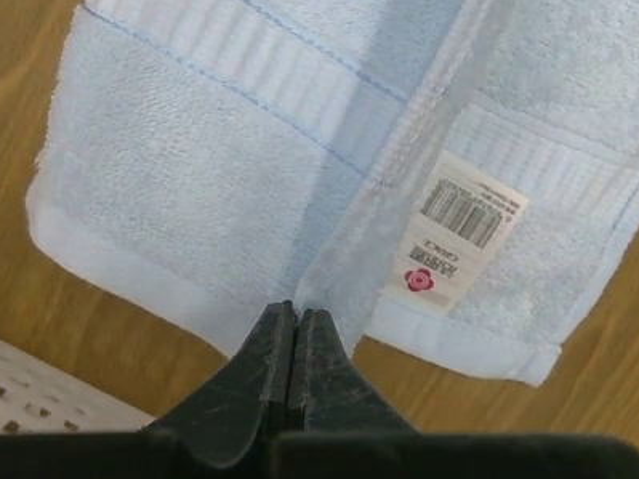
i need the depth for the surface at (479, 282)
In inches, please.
7.8 in.
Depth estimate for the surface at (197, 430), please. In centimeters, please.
7.6 cm.
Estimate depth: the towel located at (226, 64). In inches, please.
6.4 in.
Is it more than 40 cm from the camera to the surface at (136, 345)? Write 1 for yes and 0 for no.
0
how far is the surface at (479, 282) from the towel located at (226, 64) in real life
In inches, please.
4.0 in.
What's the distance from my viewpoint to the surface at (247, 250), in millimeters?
181 mm.
